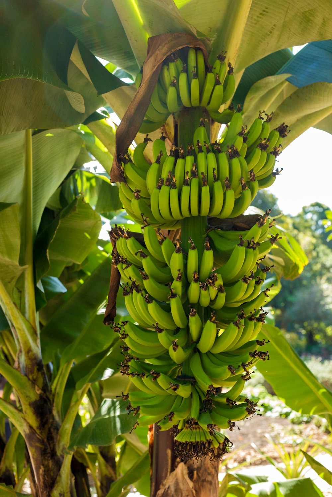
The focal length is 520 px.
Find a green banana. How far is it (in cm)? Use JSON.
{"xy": [184, 88], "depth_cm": 148.9}
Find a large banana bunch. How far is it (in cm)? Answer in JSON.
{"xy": [193, 278], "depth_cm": 131.8}
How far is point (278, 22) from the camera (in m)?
1.708
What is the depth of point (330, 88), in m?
1.866
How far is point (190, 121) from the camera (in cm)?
155.6
